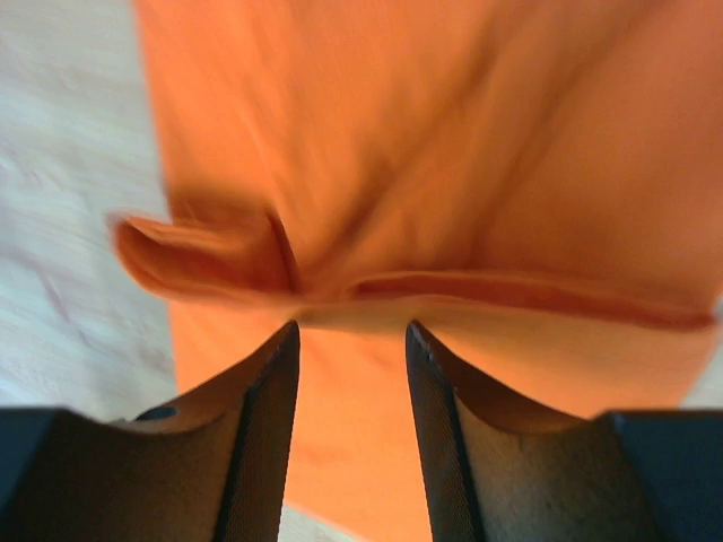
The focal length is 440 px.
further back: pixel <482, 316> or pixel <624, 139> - pixel <482, 316>
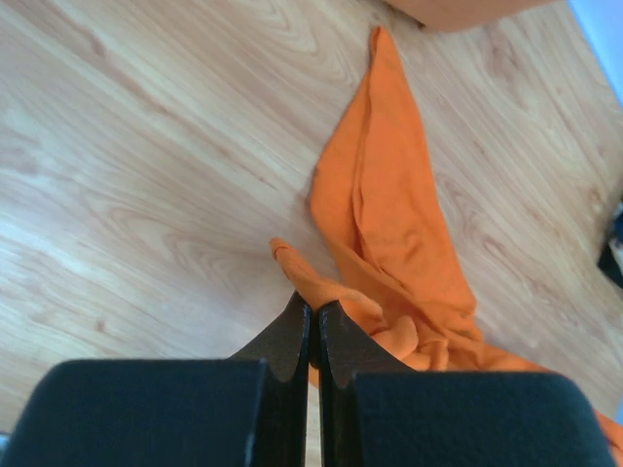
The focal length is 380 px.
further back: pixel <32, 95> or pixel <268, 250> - pixel <268, 250>
